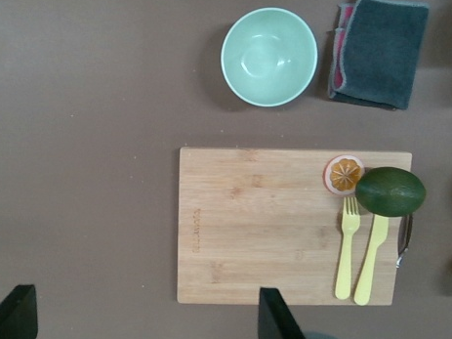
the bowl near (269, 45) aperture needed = 11.8 cm.
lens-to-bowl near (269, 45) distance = 49.8 cm.
